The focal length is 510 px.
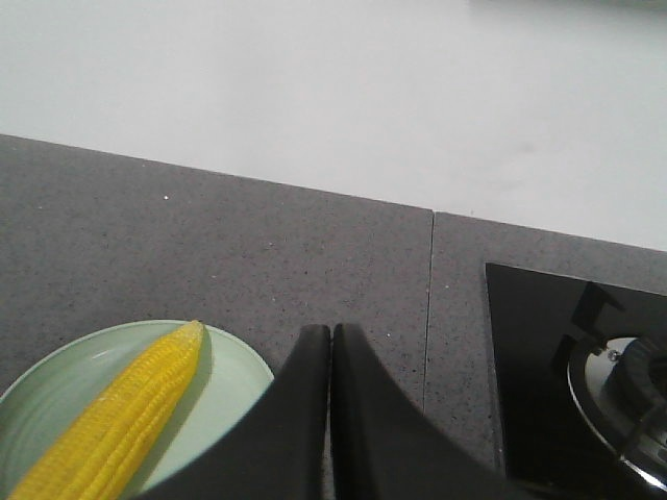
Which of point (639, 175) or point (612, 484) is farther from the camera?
point (639, 175)

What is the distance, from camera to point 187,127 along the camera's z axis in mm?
685

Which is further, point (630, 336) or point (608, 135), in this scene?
point (608, 135)

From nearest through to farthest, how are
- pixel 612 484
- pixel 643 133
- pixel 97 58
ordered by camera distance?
pixel 612 484 → pixel 643 133 → pixel 97 58

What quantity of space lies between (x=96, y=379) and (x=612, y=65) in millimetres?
570

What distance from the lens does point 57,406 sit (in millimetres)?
366

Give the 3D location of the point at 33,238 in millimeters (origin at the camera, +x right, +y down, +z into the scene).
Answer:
(-322, 3, 562)

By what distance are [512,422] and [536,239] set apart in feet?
0.958

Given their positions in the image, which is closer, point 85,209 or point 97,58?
point 85,209

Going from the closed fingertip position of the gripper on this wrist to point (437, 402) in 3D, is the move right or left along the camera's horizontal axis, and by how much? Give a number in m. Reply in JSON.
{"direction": "right", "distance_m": 0.082}

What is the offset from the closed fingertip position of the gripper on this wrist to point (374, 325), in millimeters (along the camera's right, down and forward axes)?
(39, 53, 352)

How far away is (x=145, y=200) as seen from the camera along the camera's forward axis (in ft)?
2.106

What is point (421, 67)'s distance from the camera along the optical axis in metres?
0.581

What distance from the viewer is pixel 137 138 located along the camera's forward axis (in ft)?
2.330

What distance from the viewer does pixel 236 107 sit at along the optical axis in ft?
2.150

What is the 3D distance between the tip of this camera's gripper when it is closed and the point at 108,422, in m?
0.255

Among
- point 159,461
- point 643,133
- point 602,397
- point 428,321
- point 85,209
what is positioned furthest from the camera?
point 85,209

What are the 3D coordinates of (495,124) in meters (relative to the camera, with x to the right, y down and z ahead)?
(0.190, -0.129, 0.598)

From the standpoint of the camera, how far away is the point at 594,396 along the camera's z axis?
1.392 ft

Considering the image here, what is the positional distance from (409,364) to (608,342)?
19.5 cm

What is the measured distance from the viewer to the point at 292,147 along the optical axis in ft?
2.195

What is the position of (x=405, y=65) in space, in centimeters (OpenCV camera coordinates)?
(8.4, -19.3, 58.3)

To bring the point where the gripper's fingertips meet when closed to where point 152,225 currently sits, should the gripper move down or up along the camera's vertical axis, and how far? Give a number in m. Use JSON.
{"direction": "up", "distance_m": 0.041}

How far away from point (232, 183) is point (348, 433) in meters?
0.634

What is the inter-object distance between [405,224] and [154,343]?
343 mm

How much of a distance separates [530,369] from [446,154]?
0.282 m

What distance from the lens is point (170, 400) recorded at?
1.159 feet
